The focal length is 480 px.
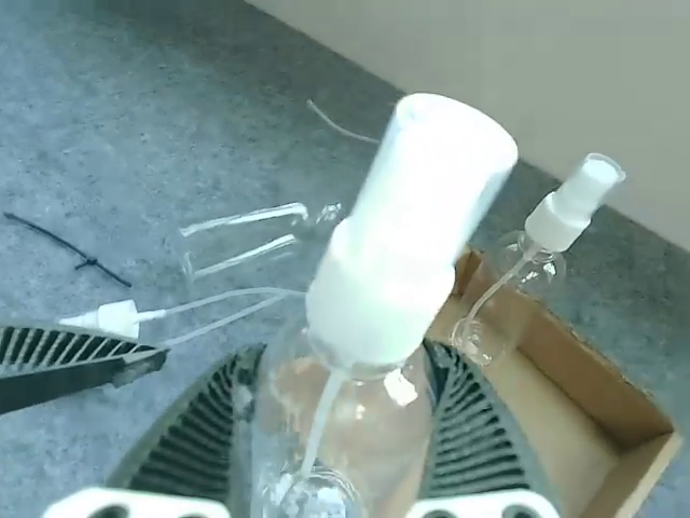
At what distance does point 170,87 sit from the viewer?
428 millimetres

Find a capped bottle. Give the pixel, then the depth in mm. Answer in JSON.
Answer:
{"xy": [356, 410], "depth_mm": 99}

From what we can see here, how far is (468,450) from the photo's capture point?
88 mm

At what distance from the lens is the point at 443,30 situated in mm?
413

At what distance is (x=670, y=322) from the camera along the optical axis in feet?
1.123

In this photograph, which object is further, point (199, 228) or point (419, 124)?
point (199, 228)

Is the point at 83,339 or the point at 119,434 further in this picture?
the point at 119,434

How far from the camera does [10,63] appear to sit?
42.2cm

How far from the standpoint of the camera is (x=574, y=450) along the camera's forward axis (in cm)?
27.5

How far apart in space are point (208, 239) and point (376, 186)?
271mm

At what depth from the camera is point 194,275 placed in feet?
1.038

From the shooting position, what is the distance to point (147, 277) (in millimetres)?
311

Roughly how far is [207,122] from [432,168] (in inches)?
14.55

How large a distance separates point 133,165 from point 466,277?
25.9 cm

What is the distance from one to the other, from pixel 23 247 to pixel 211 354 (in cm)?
14.7

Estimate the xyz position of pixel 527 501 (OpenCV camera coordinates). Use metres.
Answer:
(0.026, 0.037, 0.075)

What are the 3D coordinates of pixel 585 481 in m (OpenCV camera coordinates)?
(0.124, 0.121, 0.265)

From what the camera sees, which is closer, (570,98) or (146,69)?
(570,98)
